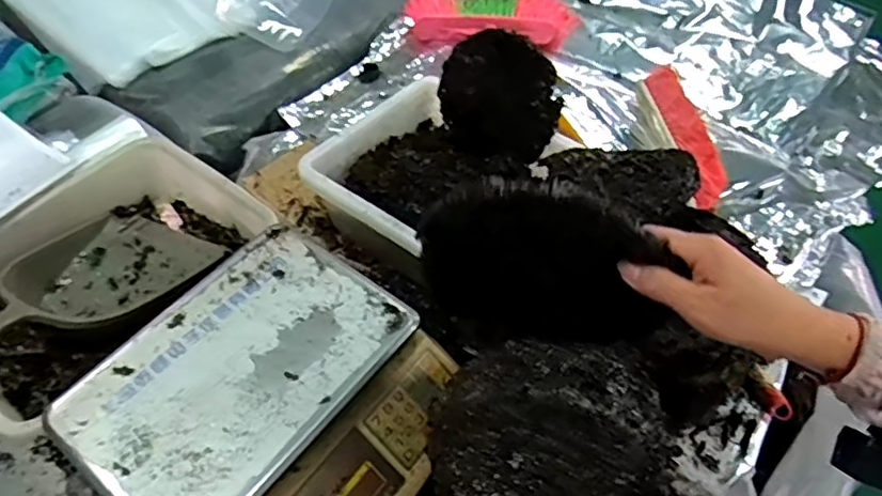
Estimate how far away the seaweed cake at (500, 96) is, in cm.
86.0
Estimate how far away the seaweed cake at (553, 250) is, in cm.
46.5
